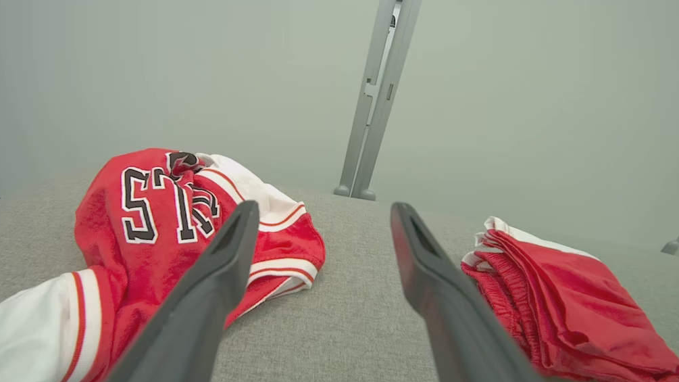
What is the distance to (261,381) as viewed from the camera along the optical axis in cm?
21.3

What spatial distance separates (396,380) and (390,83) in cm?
63.1

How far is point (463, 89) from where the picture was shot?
0.755 meters

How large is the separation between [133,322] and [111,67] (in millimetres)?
688

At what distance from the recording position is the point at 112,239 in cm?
23.0

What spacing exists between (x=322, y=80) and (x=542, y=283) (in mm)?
583

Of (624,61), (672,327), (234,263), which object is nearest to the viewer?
(234,263)

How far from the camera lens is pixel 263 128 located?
75.7 cm

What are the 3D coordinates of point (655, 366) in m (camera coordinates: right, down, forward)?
(0.226, 0.125, 0.238)

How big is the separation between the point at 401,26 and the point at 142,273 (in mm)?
672

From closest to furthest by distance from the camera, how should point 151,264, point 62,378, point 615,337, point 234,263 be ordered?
point 234,263 < point 62,378 < point 151,264 < point 615,337

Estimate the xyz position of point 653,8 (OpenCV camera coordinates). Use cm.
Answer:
(66.0, -38.4, 70.7)

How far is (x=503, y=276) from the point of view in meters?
0.305

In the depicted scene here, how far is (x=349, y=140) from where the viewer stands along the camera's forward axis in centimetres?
79.1

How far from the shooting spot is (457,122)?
0.788 meters

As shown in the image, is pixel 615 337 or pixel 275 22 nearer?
pixel 615 337

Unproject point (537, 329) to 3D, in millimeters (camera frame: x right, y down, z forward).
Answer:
(155, 109, 266)

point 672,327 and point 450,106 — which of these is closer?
point 672,327

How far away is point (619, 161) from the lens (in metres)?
0.861

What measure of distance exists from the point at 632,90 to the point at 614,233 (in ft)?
1.334

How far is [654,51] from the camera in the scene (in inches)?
29.40

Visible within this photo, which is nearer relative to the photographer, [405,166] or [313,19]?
[313,19]

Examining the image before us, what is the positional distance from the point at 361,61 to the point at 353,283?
544 millimetres
